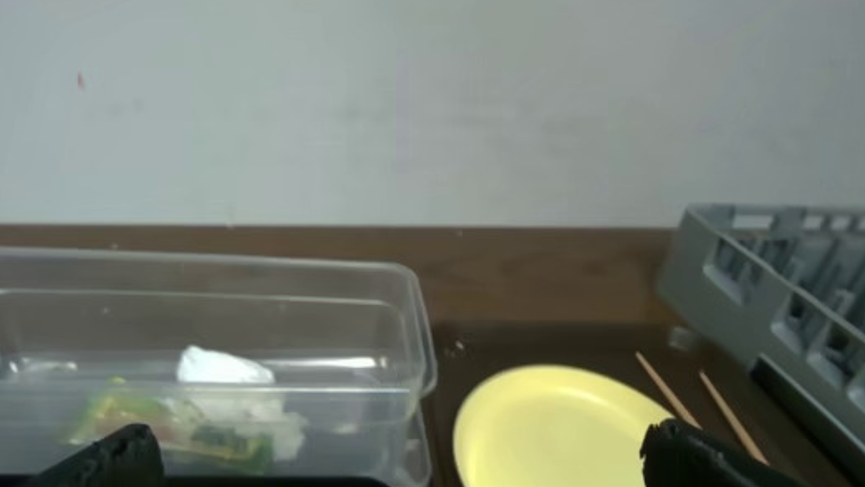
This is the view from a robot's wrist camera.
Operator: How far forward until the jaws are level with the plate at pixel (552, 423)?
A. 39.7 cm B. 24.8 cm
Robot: B
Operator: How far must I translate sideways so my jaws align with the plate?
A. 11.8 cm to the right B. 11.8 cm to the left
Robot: A
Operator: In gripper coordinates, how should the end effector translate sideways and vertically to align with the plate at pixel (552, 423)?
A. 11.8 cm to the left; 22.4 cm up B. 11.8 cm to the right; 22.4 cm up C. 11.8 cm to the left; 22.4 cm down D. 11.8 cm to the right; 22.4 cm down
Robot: D
